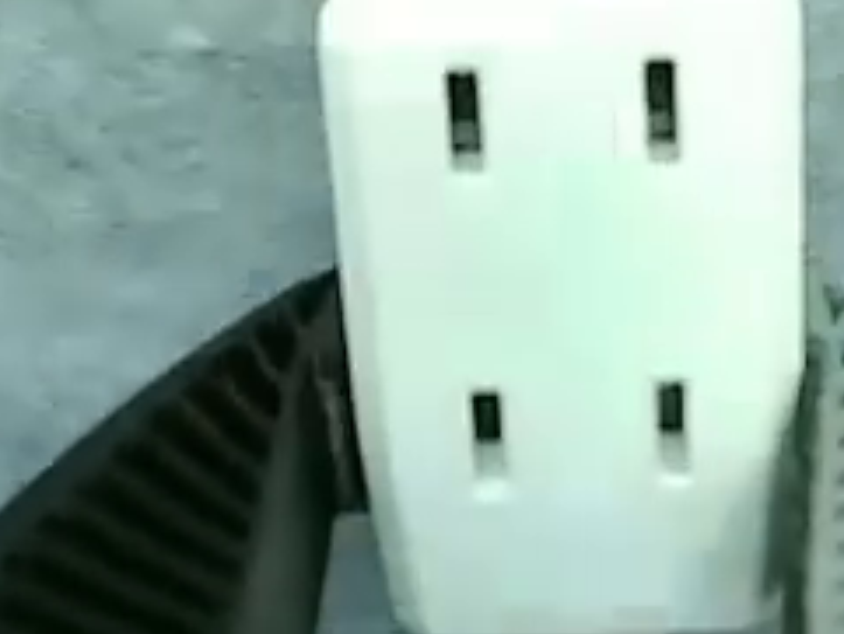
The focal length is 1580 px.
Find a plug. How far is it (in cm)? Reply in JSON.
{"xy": [558, 85], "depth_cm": 10.7}
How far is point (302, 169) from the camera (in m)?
0.148
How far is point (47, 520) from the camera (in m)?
0.099
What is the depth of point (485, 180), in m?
0.110
